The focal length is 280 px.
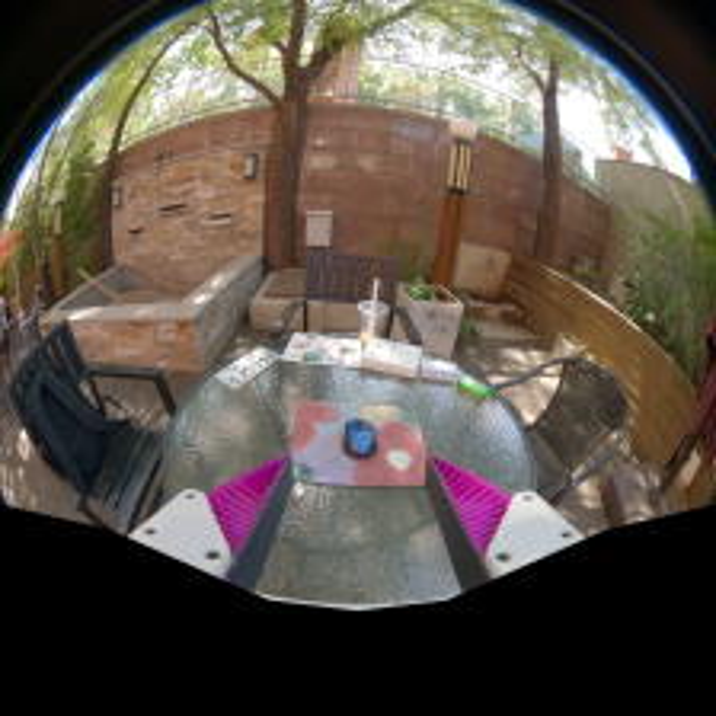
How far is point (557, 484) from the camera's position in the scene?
772 millimetres

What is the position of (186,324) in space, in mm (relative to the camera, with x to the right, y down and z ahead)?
(-1122, -215, 1574)

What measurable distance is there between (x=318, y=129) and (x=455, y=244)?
2247mm

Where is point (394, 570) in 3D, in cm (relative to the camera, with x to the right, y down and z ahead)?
(5.1, 29.9, 30.4)

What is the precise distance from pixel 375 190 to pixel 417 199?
0.546 m

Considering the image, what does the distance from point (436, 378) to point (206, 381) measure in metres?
0.587

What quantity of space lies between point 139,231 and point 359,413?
4140 millimetres

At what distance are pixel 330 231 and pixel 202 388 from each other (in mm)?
3007

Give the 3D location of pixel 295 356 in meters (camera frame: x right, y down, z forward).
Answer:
(-0.169, -0.002, 0.743)

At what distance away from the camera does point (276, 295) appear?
7.913ft

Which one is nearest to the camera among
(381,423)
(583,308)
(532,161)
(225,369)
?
(381,423)

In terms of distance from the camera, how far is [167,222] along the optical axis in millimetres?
2675

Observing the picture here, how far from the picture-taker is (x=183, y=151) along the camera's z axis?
7.172ft

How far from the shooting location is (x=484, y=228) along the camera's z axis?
3.275m

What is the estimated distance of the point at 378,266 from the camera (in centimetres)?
137.2

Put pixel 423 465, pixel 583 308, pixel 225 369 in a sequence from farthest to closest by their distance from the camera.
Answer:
1. pixel 583 308
2. pixel 225 369
3. pixel 423 465

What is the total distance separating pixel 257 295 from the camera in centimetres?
243.7

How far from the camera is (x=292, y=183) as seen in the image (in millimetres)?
2801

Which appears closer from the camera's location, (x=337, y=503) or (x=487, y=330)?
(x=337, y=503)

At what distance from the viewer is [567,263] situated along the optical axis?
3.521m

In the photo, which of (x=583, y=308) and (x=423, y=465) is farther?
(x=583, y=308)

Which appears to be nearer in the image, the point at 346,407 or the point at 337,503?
the point at 337,503

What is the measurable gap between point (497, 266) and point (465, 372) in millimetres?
3347
